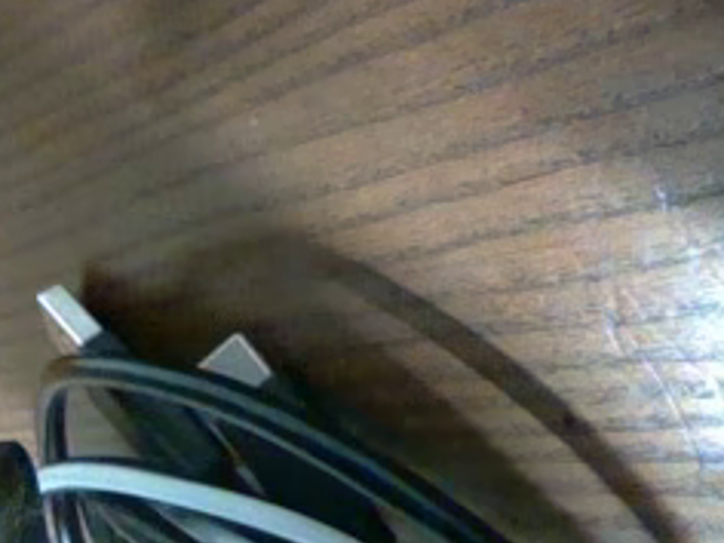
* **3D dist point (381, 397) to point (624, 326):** 3.7 cm
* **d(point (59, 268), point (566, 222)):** 8.7 cm
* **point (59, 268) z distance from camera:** 15.1 cm
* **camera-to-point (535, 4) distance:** 8.3 cm
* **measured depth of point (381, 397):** 12.3 cm
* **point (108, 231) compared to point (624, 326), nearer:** point (624, 326)
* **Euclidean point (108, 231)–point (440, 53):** 6.5 cm
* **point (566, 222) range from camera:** 9.3 cm
